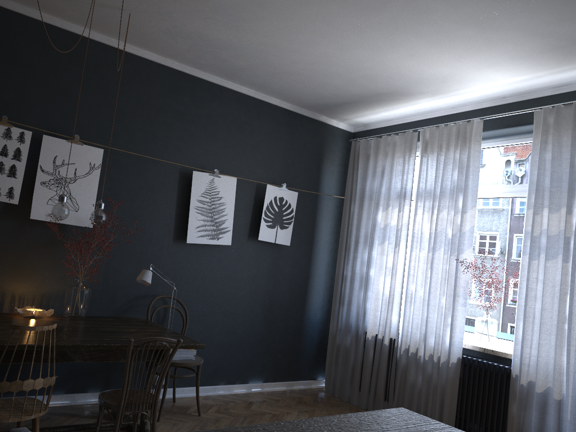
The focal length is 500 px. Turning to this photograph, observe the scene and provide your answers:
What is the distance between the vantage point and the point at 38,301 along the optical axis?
12.7 ft

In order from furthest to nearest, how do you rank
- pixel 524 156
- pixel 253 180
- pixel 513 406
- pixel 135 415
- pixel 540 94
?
pixel 253 180 → pixel 524 156 → pixel 540 94 → pixel 513 406 → pixel 135 415

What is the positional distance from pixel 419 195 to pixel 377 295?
108cm

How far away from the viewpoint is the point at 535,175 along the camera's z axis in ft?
12.7

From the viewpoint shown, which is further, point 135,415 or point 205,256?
point 205,256

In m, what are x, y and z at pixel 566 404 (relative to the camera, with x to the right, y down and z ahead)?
(1.91, 1.23, 3.42)

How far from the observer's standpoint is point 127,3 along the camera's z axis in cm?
351

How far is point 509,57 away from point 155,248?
3.22 m

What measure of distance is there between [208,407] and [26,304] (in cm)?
173

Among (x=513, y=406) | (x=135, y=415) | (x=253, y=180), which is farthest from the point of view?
(x=253, y=180)

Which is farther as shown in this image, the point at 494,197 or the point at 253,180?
the point at 253,180

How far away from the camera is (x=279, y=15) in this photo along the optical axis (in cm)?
341

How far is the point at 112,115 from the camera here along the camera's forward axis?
4183mm

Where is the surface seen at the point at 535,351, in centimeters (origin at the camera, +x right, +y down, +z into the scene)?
(183, 94, 369)

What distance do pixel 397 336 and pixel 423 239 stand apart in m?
0.93

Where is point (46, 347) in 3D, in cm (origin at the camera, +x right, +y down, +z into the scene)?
(-133, 68, 275)

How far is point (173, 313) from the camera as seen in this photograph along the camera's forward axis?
4.54 metres

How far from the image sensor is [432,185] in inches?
183

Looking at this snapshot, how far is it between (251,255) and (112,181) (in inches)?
60.9

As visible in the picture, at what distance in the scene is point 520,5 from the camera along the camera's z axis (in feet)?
9.63

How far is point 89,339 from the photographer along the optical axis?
9.94 ft

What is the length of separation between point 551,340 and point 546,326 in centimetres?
10

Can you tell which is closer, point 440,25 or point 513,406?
point 440,25
